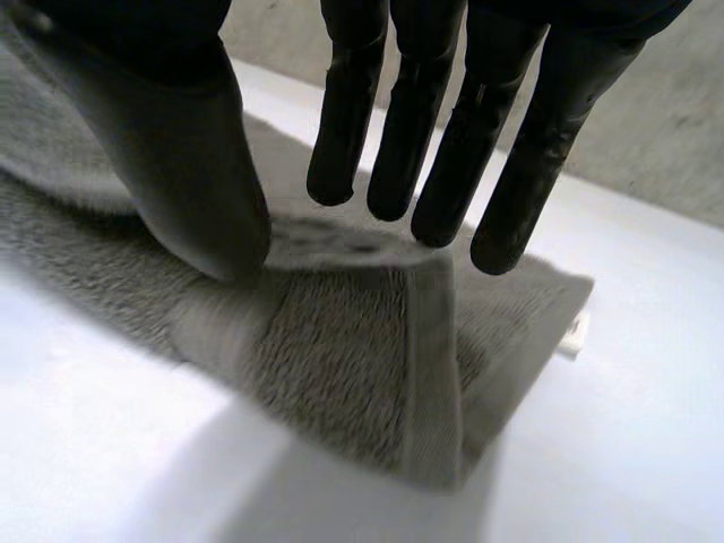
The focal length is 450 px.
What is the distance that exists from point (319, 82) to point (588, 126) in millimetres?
417

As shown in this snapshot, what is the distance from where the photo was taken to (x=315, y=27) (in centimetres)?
70.6

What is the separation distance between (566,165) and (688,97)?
0.505ft

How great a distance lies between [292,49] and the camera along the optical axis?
737mm

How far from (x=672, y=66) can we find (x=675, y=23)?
0.153ft

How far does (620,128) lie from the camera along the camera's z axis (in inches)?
22.93

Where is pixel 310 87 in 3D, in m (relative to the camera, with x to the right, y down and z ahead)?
(-0.078, -0.297, 0.732)

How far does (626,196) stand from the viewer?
1.972ft

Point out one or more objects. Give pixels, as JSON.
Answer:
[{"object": "towel", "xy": [328, 361]}]

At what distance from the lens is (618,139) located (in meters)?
0.588

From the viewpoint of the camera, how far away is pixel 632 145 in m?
0.583

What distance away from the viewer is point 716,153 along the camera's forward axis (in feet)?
1.800

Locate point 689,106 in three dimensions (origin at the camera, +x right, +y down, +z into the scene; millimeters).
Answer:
(408, -198, 543)

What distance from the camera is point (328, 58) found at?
28.19 inches
